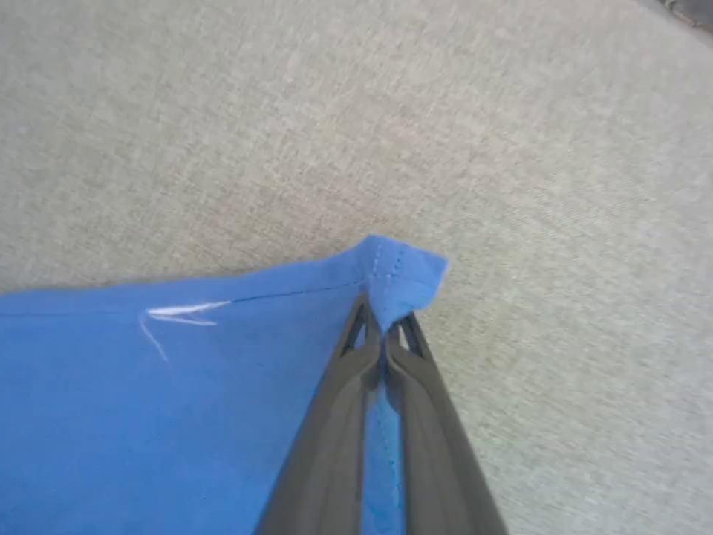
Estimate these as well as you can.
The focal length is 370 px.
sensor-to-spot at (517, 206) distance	13.8 centimeters
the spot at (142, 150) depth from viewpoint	12.8 centimeters
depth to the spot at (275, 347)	12.2 centimeters
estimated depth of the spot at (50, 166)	12.6 centimeters
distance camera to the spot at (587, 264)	13.9 centimeters
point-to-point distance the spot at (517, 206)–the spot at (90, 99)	15.9 centimeters
